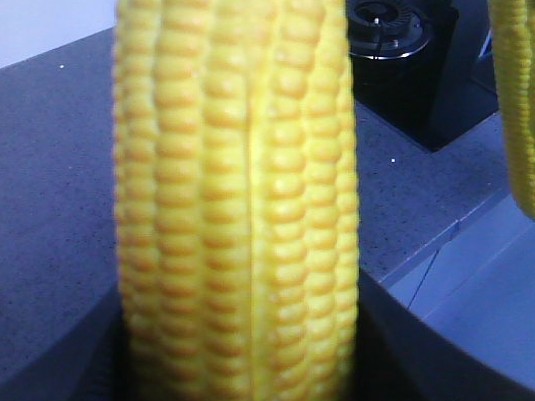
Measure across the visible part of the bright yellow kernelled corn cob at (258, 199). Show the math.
Real size: about 4.6 cm
Endpoints: (117, 199), (356, 199)
Apparent size = 356 - 117 = 239 px
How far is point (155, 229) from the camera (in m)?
0.088
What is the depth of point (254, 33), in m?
0.083
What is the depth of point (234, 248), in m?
0.085
